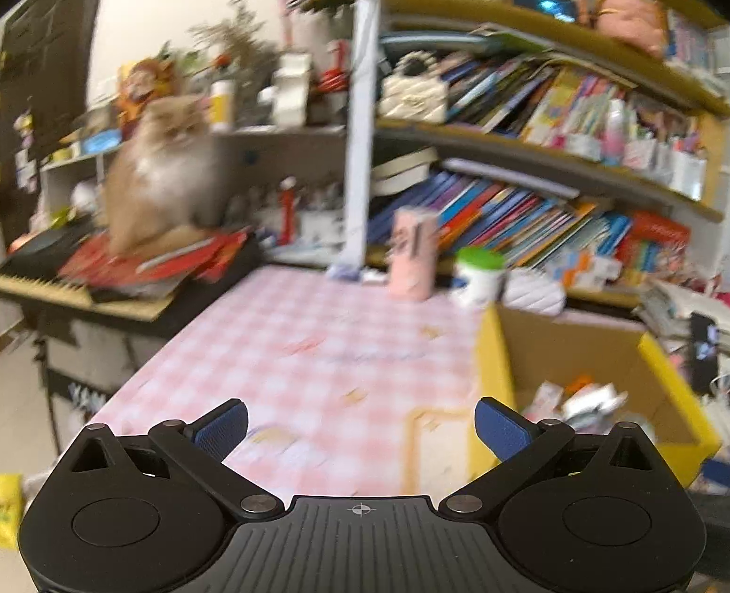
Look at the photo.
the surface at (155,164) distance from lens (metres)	0.576
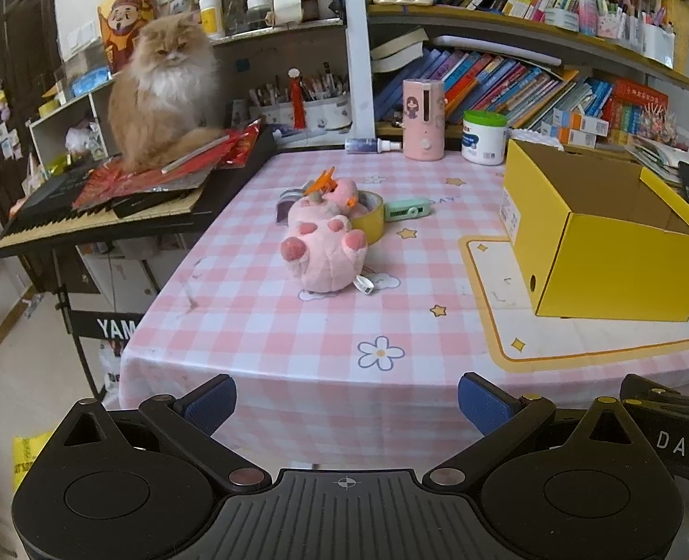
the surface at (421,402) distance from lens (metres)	0.264
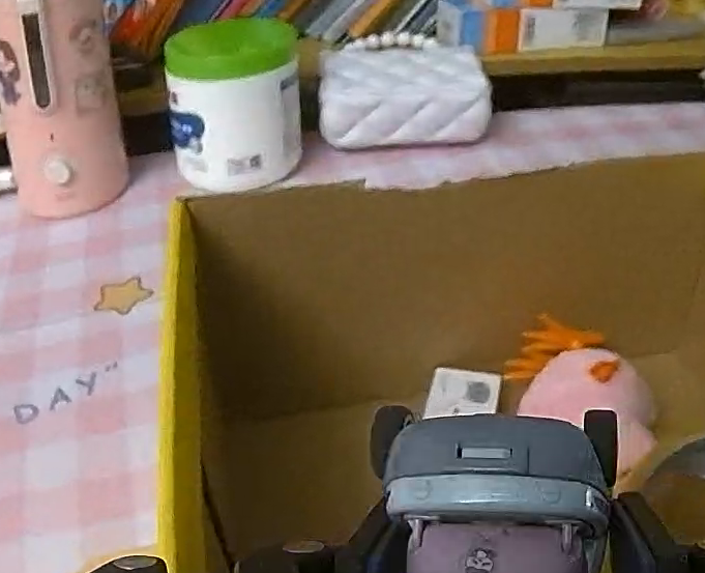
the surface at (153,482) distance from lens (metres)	0.326
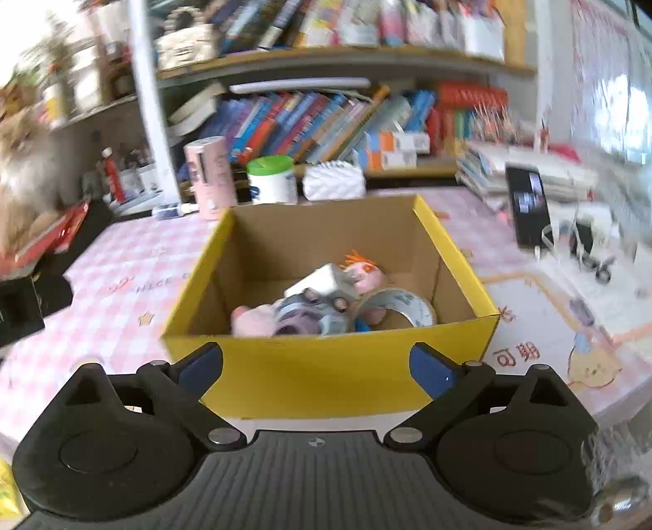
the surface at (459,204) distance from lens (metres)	0.607
